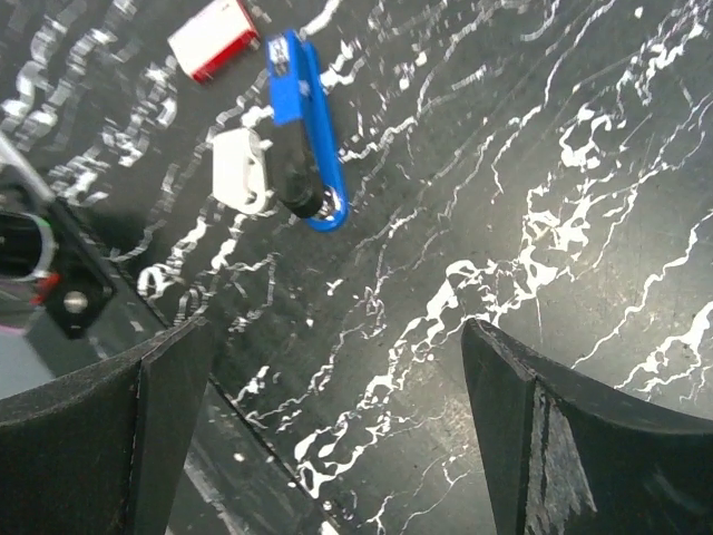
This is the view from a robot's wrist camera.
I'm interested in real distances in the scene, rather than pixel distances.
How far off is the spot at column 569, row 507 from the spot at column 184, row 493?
Approximately 16.1 inches.
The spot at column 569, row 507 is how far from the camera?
Approximately 3.0 inches.
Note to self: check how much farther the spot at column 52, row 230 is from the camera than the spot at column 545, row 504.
Approximately 14.7 inches.
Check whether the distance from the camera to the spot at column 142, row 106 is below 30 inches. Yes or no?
Yes.
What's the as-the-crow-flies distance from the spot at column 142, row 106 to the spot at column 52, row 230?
Approximately 5.7 inches.
